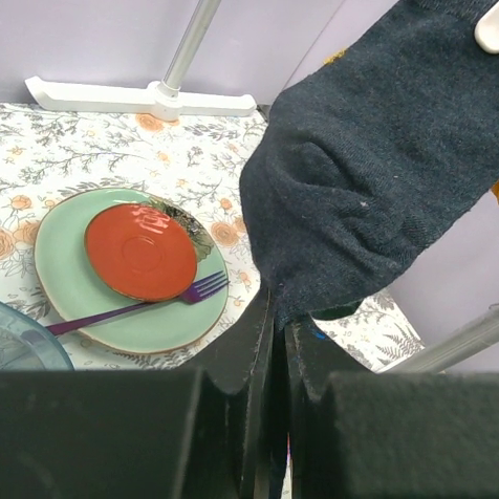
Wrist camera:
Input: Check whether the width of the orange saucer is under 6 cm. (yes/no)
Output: No.
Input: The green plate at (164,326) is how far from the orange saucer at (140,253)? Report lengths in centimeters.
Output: Approx. 8.4 cm.
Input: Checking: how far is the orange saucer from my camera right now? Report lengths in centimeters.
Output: Approx. 43.5 cm.
